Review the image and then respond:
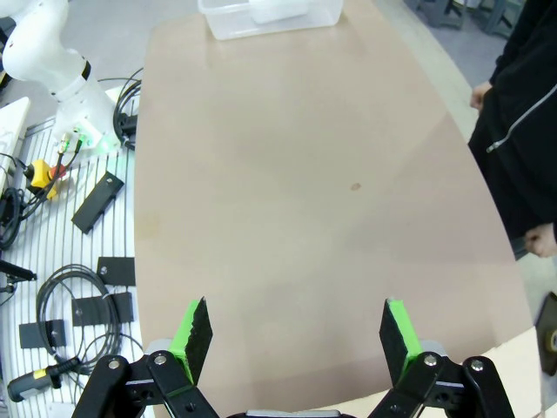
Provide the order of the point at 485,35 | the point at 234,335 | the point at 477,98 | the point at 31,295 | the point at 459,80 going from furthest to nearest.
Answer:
the point at 485,35 → the point at 459,80 → the point at 477,98 → the point at 31,295 → the point at 234,335

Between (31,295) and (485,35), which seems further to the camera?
(485,35)

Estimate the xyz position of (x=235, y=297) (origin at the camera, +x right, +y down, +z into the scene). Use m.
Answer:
(-0.060, 0.110, 0.422)

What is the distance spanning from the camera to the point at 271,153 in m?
0.51

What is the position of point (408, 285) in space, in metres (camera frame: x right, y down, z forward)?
(0.183, 0.096, 0.415)

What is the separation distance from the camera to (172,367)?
0.304 feet

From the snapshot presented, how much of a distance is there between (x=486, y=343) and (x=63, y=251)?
2.808 ft

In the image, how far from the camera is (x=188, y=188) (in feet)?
1.61

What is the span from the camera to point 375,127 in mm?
519

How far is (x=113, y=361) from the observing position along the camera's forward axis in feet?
0.30

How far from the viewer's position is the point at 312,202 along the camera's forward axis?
47.0cm

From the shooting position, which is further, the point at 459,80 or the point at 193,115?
the point at 459,80

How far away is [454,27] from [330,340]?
8.761 ft

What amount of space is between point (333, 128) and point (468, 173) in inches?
9.93

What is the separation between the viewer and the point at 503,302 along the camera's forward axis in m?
0.39

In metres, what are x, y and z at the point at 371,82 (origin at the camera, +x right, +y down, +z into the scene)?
(0.180, -0.265, 0.561)

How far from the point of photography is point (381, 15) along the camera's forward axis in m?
0.66

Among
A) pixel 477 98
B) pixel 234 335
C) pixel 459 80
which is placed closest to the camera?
pixel 234 335

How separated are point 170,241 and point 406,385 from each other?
1.403 ft

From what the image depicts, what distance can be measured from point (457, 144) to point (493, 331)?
0.33 meters

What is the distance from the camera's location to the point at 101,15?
235.5cm

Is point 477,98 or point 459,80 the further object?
point 459,80

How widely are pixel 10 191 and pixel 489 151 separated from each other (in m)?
1.15
